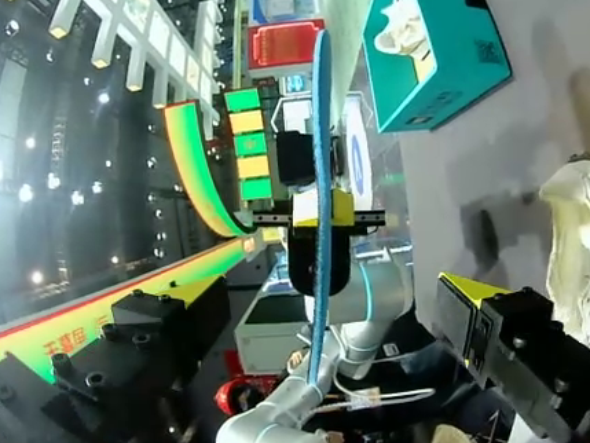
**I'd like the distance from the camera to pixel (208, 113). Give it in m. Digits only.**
8.037

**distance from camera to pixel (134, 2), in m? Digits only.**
4.941

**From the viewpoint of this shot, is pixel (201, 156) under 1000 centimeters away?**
Yes

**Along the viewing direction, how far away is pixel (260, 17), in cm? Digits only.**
661.2

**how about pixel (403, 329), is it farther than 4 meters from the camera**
No

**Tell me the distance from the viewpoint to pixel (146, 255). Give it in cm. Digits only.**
670.8

